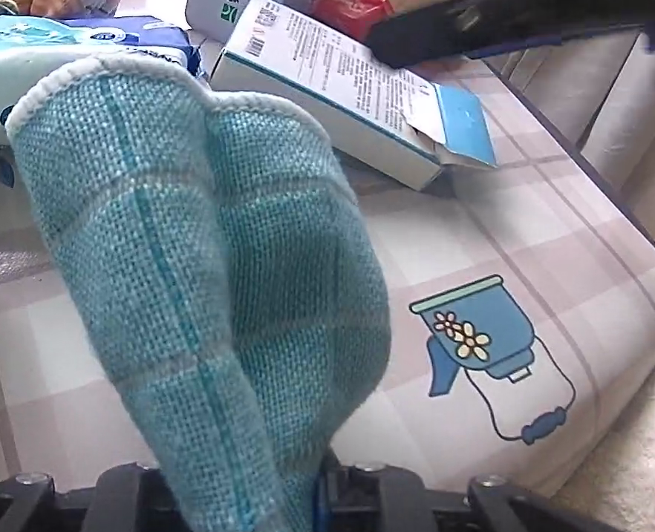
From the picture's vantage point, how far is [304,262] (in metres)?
0.103

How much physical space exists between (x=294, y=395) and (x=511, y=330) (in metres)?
0.140

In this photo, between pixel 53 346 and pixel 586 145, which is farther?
pixel 586 145

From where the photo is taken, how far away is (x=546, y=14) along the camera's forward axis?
0.418ft

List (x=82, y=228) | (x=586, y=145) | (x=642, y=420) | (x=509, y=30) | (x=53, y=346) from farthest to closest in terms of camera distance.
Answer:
(x=586, y=145), (x=642, y=420), (x=53, y=346), (x=509, y=30), (x=82, y=228)

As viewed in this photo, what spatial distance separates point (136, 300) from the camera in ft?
0.251

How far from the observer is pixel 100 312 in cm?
7.7

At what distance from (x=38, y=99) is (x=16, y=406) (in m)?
0.120

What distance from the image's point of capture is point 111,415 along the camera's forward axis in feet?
0.525

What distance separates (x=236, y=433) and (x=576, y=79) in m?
1.043

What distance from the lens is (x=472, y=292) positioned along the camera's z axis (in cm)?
22.6

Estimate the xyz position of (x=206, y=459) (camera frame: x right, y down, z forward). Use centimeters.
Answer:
(-1.8, 2.9, 7.9)

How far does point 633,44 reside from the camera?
2.685 feet

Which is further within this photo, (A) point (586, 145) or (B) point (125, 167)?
(A) point (586, 145)

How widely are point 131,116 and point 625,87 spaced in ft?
3.251

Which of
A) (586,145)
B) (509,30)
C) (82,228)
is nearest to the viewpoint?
(82,228)

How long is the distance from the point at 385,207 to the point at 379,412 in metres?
0.099

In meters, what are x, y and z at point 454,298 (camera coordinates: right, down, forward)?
(0.052, 0.013, 0.221)

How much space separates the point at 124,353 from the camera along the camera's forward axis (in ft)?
0.252

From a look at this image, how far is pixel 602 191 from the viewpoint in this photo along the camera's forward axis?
12.05 inches

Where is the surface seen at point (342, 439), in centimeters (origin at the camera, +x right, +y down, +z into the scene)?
(0.6, 5.5, 17.0)

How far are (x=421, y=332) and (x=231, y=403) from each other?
13.5 cm
